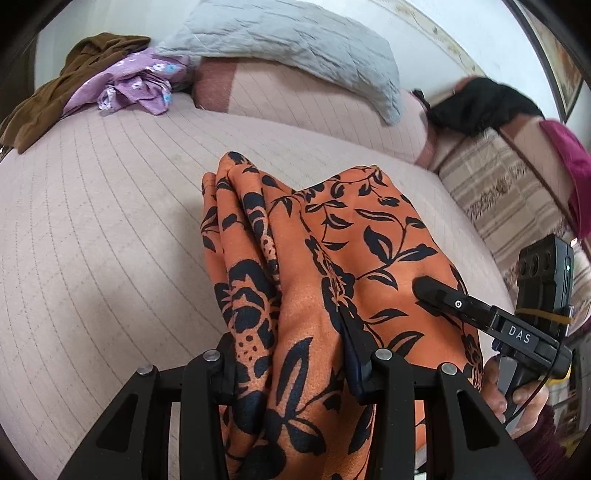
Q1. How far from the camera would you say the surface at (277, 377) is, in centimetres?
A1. 7.3 centimetres

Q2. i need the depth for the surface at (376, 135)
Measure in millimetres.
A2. 570 millimetres

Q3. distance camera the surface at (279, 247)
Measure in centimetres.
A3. 10.2 centimetres

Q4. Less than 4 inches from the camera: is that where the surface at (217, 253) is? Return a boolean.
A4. false

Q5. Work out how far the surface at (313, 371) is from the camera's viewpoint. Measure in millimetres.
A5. 75 millimetres

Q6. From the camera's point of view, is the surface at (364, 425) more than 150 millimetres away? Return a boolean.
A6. false

